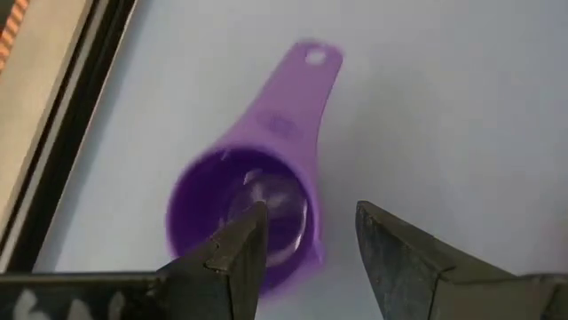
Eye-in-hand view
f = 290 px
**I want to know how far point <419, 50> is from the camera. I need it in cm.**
Looks like 17.0 cm.

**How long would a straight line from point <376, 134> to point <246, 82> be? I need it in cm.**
Estimated: 9.1 cm.

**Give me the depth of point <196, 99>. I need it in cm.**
19.6 cm, roughly.

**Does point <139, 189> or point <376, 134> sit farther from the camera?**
Looks like point <139, 189>.

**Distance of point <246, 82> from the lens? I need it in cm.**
It's roughly 19.1 cm from the lens.

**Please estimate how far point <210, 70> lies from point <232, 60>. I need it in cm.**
Estimated: 1.7 cm.

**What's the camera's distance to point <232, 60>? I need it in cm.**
Close to 19.5 cm.

